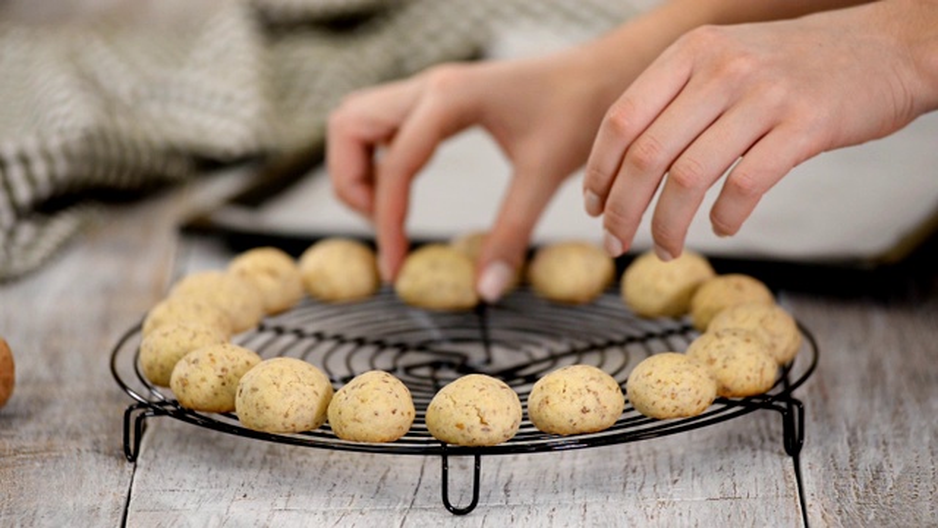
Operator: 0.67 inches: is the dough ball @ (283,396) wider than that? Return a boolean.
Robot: True
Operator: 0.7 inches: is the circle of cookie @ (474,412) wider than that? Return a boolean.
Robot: True
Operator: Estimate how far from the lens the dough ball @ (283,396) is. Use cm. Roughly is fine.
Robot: It's roughly 72 centimetres from the lens.
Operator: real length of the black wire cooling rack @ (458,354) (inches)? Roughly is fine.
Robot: I'd guess 13 inches.
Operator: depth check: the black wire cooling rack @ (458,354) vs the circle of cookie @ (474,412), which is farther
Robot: The black wire cooling rack.
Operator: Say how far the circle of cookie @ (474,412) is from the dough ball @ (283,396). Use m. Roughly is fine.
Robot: Around 0.08 metres, point to point.
